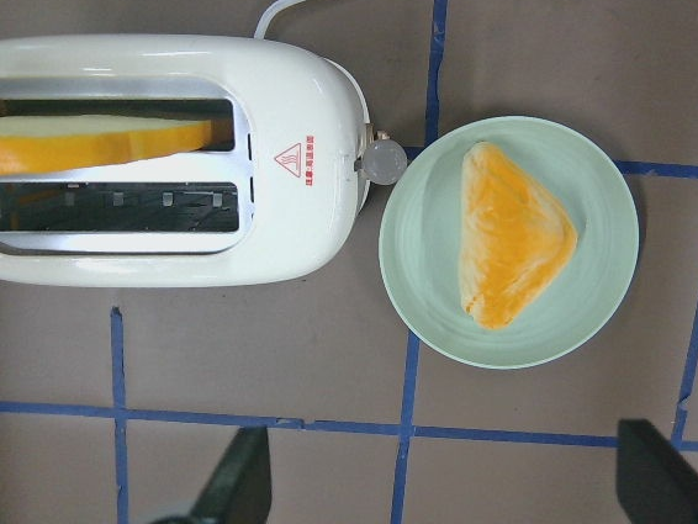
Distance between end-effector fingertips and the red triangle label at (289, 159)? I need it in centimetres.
17.0
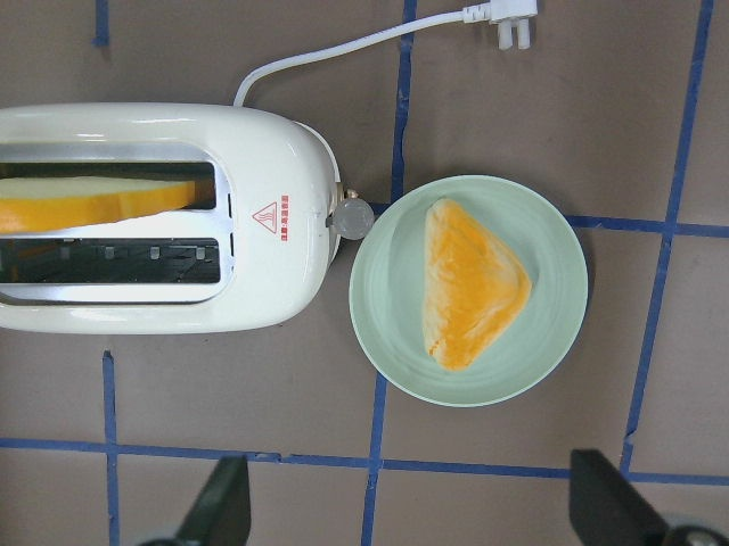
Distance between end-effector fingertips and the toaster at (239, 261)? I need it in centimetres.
17.1
